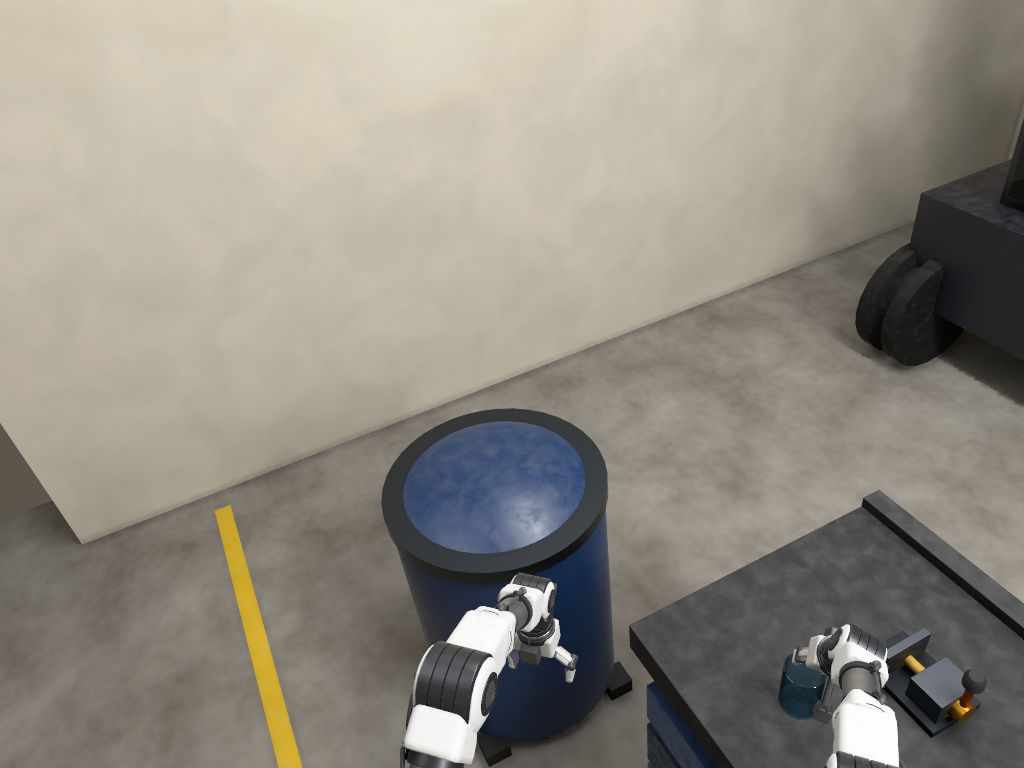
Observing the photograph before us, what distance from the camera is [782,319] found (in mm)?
4096

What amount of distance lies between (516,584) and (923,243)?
9.555 ft

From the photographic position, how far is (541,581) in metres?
1.306

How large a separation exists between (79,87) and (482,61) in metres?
1.407

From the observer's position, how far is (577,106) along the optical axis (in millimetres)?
3333

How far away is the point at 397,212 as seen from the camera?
10.572ft

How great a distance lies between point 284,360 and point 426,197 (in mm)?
913

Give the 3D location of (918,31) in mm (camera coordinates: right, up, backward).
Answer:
(2042, 1771, -3959)

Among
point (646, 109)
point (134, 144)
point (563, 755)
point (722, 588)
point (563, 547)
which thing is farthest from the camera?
point (646, 109)

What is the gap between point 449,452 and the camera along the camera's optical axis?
220.6 centimetres

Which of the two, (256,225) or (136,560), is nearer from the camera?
(256,225)

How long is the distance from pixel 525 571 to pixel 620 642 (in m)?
0.964

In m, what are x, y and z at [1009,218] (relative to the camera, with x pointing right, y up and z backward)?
(1.950, 0.649, -3.089)

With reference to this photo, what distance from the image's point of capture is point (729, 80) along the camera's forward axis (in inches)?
142.02

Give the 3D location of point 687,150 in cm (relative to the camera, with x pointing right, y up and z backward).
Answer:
(82.6, 109.9, -370.9)

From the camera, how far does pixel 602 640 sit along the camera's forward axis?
7.724ft

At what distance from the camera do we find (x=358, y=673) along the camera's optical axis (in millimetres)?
2735

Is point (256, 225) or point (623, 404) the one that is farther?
point (623, 404)

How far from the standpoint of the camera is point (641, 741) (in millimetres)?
2435

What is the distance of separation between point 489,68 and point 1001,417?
101.87 inches

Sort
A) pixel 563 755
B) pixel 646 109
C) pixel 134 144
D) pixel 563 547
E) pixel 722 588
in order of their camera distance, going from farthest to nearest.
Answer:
1. pixel 646 109
2. pixel 134 144
3. pixel 563 755
4. pixel 563 547
5. pixel 722 588

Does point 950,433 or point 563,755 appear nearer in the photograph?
point 563,755

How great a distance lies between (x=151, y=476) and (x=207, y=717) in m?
1.126
